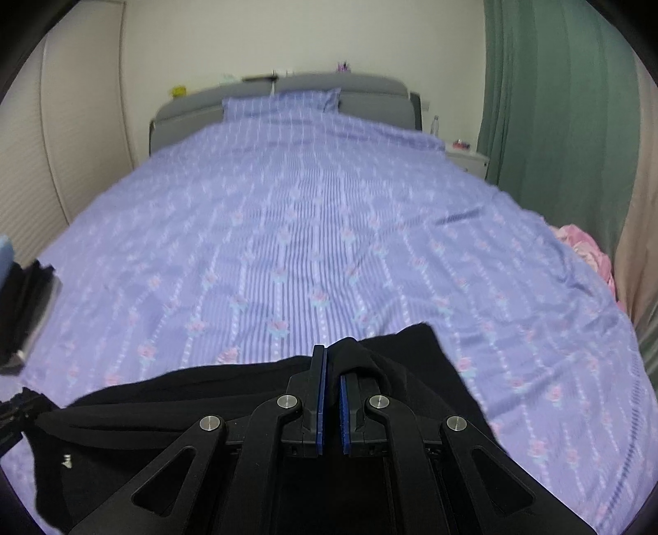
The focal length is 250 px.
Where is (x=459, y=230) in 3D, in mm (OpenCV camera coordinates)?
(238, -100, 431)

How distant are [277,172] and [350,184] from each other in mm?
213

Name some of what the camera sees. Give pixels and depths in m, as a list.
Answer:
- grey headboard (308, 83): 1.214 m
- pants (164, 407): 0.158 m

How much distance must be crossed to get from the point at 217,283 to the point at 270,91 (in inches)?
61.02

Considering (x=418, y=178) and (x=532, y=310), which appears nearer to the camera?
(x=532, y=310)

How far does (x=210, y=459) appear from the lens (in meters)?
0.05

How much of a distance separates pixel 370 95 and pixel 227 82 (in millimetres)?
1034

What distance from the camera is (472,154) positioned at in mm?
1543

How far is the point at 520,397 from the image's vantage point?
7.78 inches

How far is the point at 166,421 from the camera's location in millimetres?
145

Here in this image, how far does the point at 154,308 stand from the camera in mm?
283

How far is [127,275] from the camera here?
0.33 metres

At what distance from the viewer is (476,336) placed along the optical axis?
0.865 feet

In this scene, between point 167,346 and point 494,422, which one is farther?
point 167,346

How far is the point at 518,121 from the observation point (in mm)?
1026

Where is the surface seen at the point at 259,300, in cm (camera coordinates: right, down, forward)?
(-9.2, 2.1, 30.8)

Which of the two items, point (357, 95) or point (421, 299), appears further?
point (357, 95)

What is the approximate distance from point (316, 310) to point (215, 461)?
0.25 m
